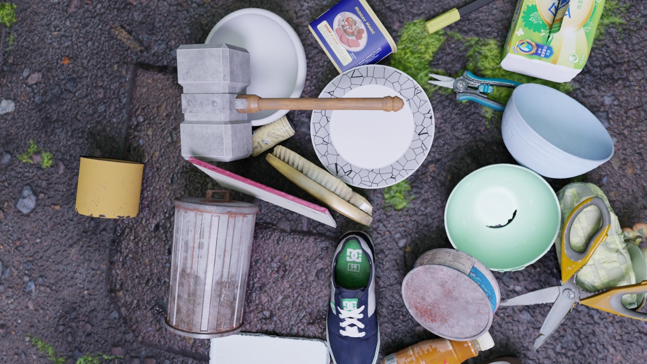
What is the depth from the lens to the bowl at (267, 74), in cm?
73.8
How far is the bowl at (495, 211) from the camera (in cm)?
66.6
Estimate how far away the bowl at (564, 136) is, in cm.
64.5
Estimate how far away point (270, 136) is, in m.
0.736
